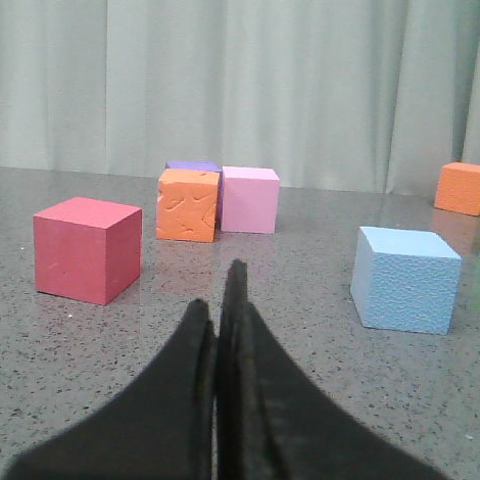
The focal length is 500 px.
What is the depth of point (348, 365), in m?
0.315
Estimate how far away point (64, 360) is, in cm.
30.2
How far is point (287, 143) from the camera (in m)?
0.772
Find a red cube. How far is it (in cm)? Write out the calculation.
Location: (88, 239)
Opposite edges: (35, 251), (140, 251)
Size in pixels = 140 - 35 = 105 px
Physical size ~ 8.0 cm
Depth = focal length * physical size / size in pixels = 500 * 8.0 / 105 = 38.1 cm
